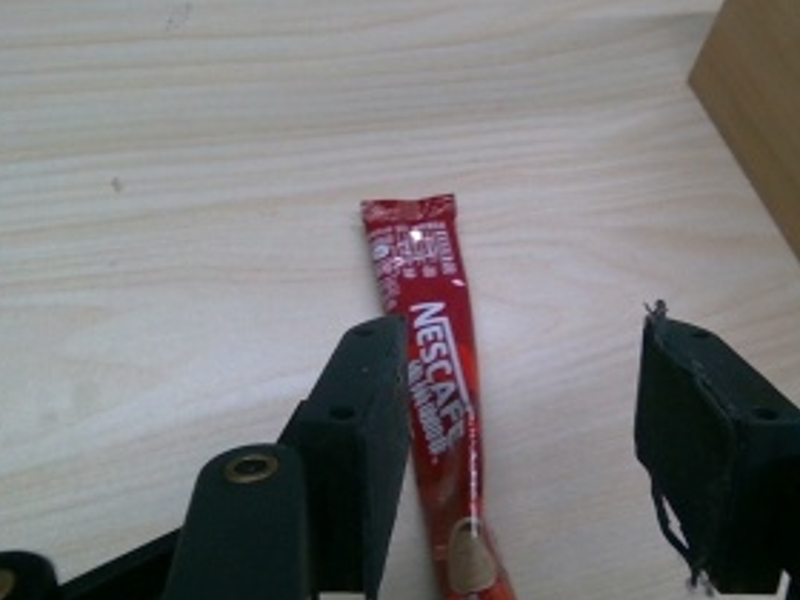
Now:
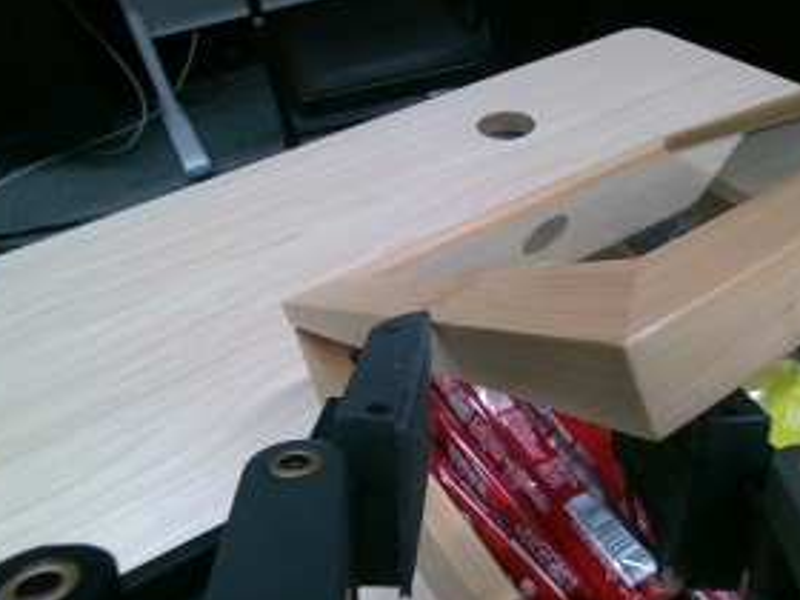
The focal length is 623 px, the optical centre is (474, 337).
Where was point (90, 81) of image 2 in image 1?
out of view
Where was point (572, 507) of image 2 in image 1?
out of view
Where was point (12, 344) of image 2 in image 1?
out of view
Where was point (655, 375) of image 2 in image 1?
moved
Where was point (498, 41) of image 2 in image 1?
out of view
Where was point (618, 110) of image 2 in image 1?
out of view
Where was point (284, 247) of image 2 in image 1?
out of view
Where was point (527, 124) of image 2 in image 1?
out of view
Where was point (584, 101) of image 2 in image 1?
out of view
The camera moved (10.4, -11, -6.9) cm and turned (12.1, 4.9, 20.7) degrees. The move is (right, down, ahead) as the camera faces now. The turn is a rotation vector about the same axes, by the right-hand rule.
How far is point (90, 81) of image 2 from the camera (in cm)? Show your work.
Same point in image 1: out of view, so can't triangulate
Depth ≈ 153.2 cm
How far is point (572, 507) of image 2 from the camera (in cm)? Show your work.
Same point in image 1: out of view, so can't triangulate
Depth ≈ 21.1 cm
